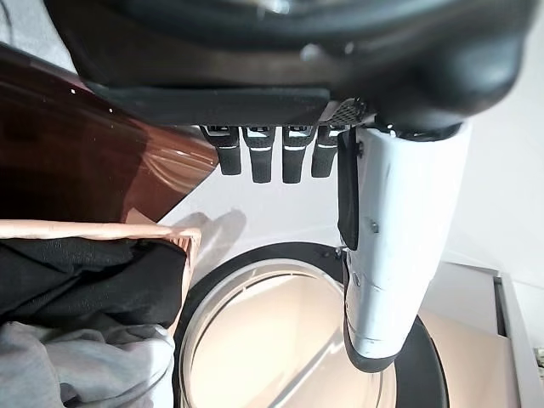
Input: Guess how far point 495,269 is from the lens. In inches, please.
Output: 46 in
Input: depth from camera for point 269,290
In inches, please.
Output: 19 in
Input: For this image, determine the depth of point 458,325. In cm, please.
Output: 77 cm
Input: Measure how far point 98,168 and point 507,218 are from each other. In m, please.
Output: 1.37 m
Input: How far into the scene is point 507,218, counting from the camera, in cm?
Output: 108 cm
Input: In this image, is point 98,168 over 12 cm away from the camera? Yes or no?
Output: yes
